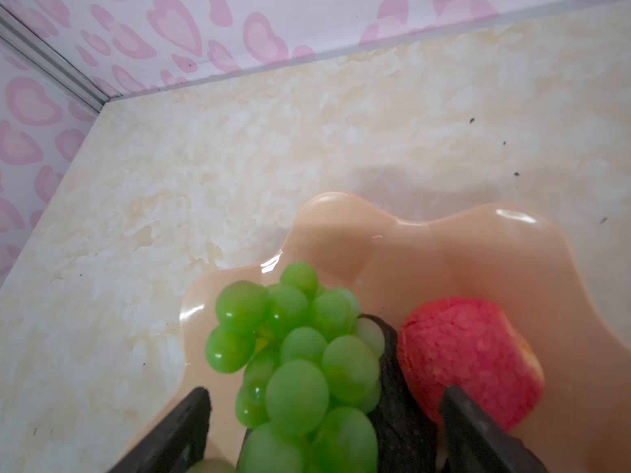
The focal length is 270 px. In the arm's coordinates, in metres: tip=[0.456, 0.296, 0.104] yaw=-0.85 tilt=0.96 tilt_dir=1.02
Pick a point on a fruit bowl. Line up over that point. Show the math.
Fruit bowl: pixel (620, 427)
Where the gripper would land: (319, 402)
Offset right in the image ≈ 0.098 m
Offset up in the image ≈ -0.009 m
Image right, in the arm's axes = (cos(yaw), sin(yaw)) = (cos(-0.85), sin(-0.85)) = (0.660, -0.751)
Image up, in the arm's axes = (-sin(yaw), cos(yaw)) = (0.751, 0.660)
Move = offset right * image right + offset up * image up = 0.098 * (0.660, -0.751) + (-0.009) * (0.751, 0.660) = (0.058, -0.080) m
Goal = tip + move = (0.456, 0.296) + (0.058, -0.080) = (0.514, 0.216) m
Distance to move = sqrt(0.058^2 + (-0.080)^2) = 0.099 m
Lined up to begin with (within 0.02 m)? 0.099 >= 0.02, so no
